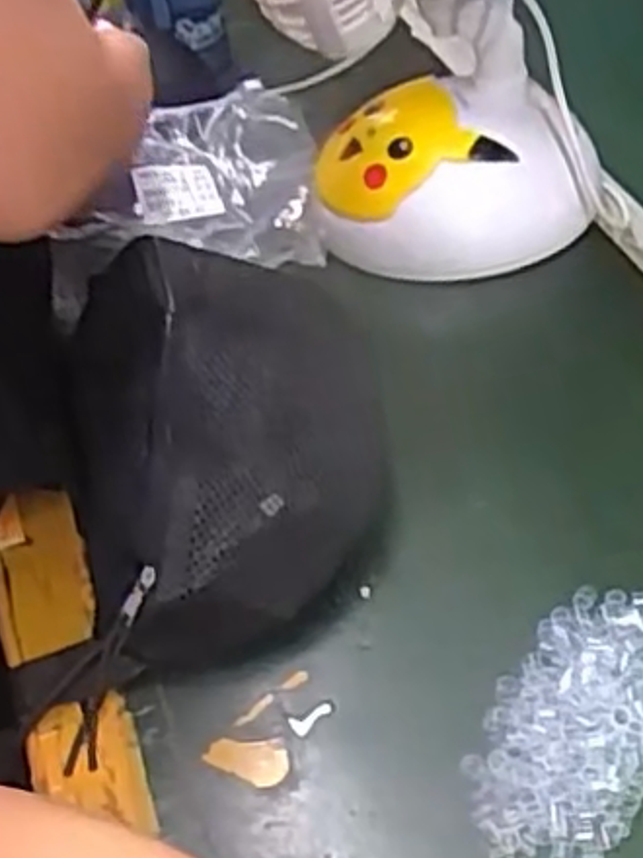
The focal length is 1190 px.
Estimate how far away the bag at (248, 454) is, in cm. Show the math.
Endpoints: (172, 242), (172, 674)
Real size ≈ 21.3 cm
Size in the image = 674 - 242 = 432 px
Distance = focal length * real size / size in the image = 1190 * 21.3 / 432 = 58.7 cm
